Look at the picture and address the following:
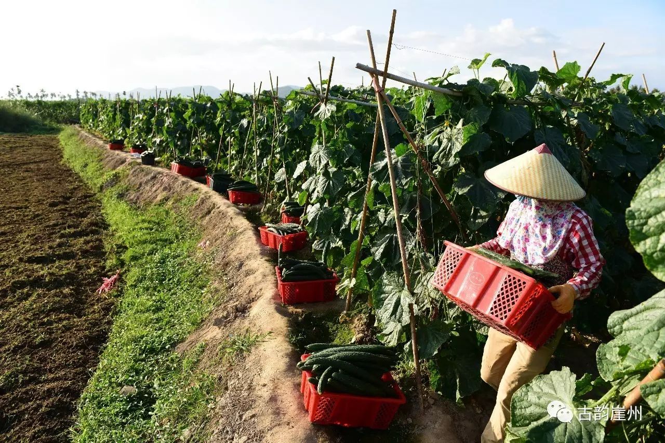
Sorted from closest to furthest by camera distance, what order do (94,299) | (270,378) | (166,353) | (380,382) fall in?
(380,382), (270,378), (166,353), (94,299)

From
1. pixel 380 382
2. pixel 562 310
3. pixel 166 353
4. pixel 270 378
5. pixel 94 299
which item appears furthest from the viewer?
pixel 94 299

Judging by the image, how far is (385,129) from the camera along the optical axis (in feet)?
12.5

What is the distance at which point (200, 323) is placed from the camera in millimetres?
5922

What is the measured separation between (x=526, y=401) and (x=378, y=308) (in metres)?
1.89

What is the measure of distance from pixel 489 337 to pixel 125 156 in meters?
15.2

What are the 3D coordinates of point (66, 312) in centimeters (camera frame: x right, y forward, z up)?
(-332, 634, -114)

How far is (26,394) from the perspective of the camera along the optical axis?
15.6 ft

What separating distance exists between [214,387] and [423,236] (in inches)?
91.7

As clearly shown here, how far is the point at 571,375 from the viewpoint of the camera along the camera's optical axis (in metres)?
2.11

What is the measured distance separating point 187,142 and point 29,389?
11.2 m

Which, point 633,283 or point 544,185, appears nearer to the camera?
point 544,185

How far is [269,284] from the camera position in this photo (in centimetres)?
618

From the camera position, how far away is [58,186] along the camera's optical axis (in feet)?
45.1

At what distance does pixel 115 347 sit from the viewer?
557 centimetres

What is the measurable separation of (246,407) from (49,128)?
35918 mm

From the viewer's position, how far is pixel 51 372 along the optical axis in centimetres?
515

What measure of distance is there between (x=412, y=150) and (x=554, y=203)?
149cm

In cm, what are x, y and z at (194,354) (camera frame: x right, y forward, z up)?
(-141, 521, -137)

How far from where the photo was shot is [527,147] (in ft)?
12.4

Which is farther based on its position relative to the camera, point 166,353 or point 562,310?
point 166,353

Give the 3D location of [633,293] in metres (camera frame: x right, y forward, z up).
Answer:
(2.60, 4.39, -0.62)

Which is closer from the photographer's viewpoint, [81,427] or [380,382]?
[380,382]
